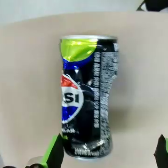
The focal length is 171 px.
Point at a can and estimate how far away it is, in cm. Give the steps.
Pixel: (86, 97)
Endpoints: (89, 35), (89, 158)
Span in the image = 158 - 35 = 123 px
Real span ~ 10.3 cm
Depth = focal length * real span / span in the image = 171 * 10.3 / 123 = 14.3 cm
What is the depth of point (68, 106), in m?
0.140
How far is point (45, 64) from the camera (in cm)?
16.8
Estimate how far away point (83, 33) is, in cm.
16.4
